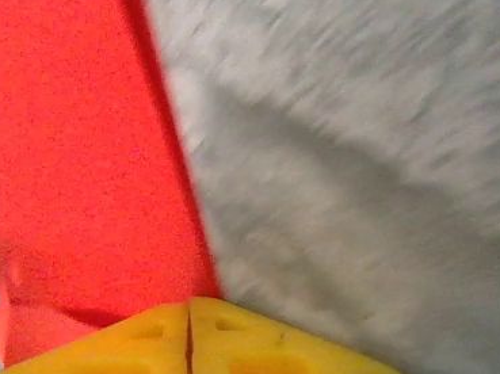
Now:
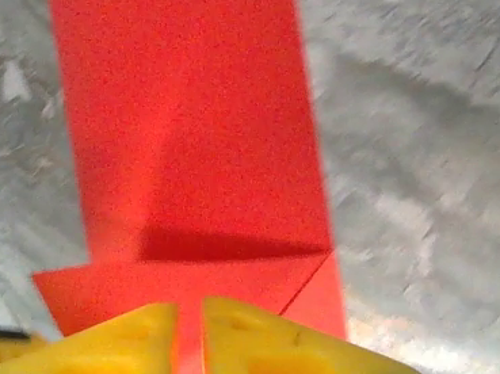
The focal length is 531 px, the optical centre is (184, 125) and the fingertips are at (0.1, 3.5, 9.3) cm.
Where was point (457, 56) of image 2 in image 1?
[378, 96]
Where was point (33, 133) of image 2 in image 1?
out of view
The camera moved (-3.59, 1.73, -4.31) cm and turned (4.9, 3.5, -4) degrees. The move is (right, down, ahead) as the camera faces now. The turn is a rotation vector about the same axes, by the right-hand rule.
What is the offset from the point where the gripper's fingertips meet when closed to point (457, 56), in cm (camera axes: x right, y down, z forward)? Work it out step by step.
In image 1: (378, 96)
Lens distortion: small
Without the rotation = (378, 96) rotated by (-4.9, -3.5, 4) degrees = (342, 154)
Shift in x = 342 - 457 = -115 px
Pixels from centre = 342 - 184 = 158 px
Depth = (focal length · move right - pixels from centre · move ahead) / shift = (531 · (-3.59) - 158 · (-4.31)) / (-115) = (-1906.29 - (-680.98)) / (-115) = -1225.31 / (-115) = 10.7 cm
Right of the camera = (x - centre x) · depth / focal length = (457 - 184) · 10.7 / 531 = 5.5 cm
Down from the camera = (y - centre y) · depth / focal length = (56 - 125) · 10.7 / 531 = -1.4 cm
From the fingertips = (right, down, depth) - fingertips = (5.5, -1.4, 10.7) - (0.1, 3.5, 9.3) = (5.4, -4.9, 1.4) cm
Between the fingers? no
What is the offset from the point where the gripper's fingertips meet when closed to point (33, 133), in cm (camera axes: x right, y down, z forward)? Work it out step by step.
In image 1: out of view, so can't triangulate
Estimated depth ≈ 21.8 cm
Right of the camera = (x - centre x) · depth / focal length = (33 - 184) · 21.8 / 531 = -6.2 cm
Down from the camera = (y - centre y) · depth / focal length = (133 - 125) · 21.8 / 531 = 0.3 cm
From the fingertips = (right, down, depth) - fingertips = (-6.2, 0.3, 21.8) - (0.1, 3.5, 9.3) = (-6.3, -3.2, 12.5) cm
Between the fingers? no
